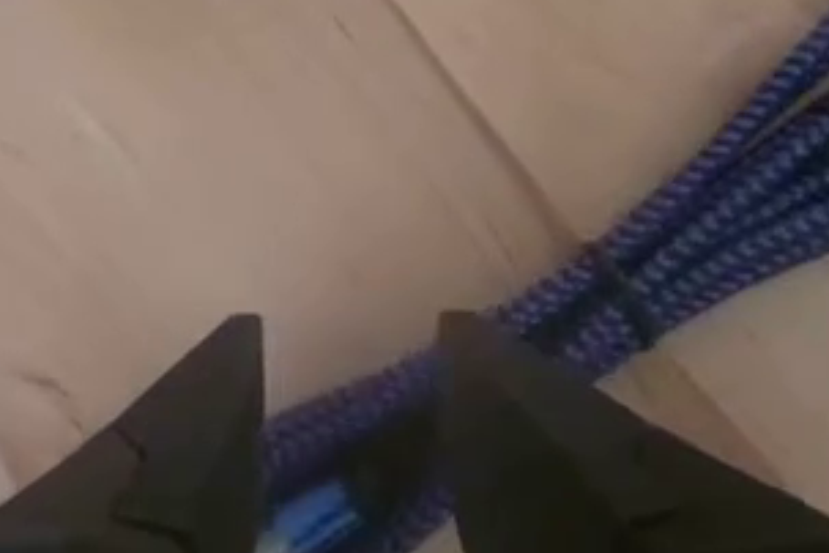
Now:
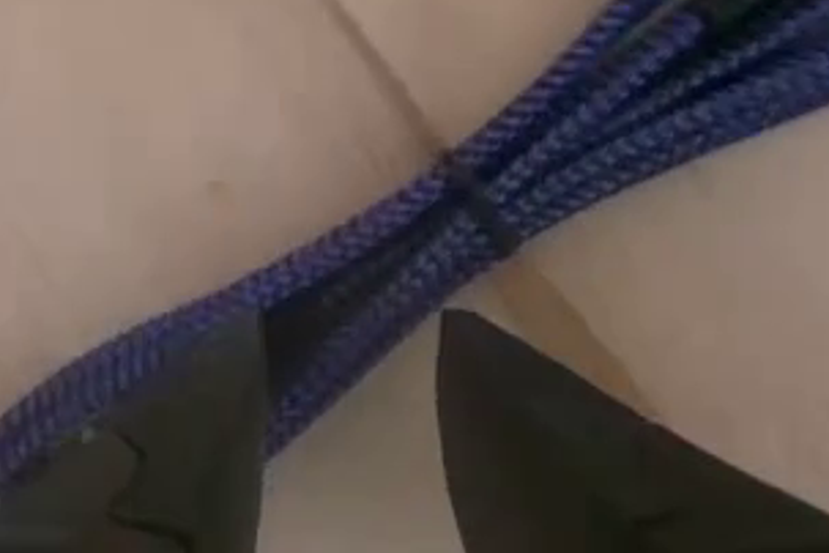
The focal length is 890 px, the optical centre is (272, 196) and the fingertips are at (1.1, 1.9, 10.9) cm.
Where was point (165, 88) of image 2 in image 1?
[300, 181]
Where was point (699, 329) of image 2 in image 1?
out of view
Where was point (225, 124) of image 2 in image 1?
[360, 216]
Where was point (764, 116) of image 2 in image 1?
out of view
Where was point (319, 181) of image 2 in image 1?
[455, 273]
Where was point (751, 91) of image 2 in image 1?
out of view
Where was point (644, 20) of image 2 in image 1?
[774, 121]
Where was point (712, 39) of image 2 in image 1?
out of view
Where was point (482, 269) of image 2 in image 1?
[624, 360]
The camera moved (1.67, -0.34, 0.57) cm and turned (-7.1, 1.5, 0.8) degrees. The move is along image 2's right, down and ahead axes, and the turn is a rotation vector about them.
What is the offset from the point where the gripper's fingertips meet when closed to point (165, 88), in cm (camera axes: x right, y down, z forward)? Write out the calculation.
Same point in image 1: (300, 181)
Lens distortion: small
Without the rotation = (300, 181) rotated by (7.1, -1.5, -0.8) degrees = (276, 70)
Disparity in x = 276 - 165 = 111 px
Pixels from centre = 276 - 272 = 4 px
Depth = (focal length × move right - pixels from centre × move ahead) / disparity = (890 × 1.67 - 4 × 0.57) / 111 = (1486.3 - 2.28) / 111 = 1484.02 / 111 = 13.4 cm
Right of the camera = (x - centre x) × depth / focal length = (165 - 272) × 13.4 / 890 = -1.6 cm
Down from the camera = (y - centre y) × depth / focal length = (88 - 196) × 13.4 / 890 = -1.6 cm
Offset = (right, down, depth) - fingertips = (-1.6, -1.6, 13.4) - (1.1, 1.9, 10.9) = (-2.7, -3.5, 2.5) cm
Would the fingertips close on that exact spot? no
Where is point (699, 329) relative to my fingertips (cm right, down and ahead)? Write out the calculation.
Same point in image 1: out of view, so can't triangulate
Estimated depth ≈ 12.0 cm
Right of the camera = (x - centre x) × depth / focal length = (699 - 272) × 12.0 / 890 = 5.8 cm
Down from the camera = (y - centre y) × depth / focal length = (329 - 196) × 12.0 / 890 = 1.8 cm
Offset = (right, down, depth) - fingertips = (5.8, 1.8, 12.0) - (1.1, 1.9, 10.9) = (4.7, -0.1, 1.1) cm
Would the fingertips close on that exact spot? maybe
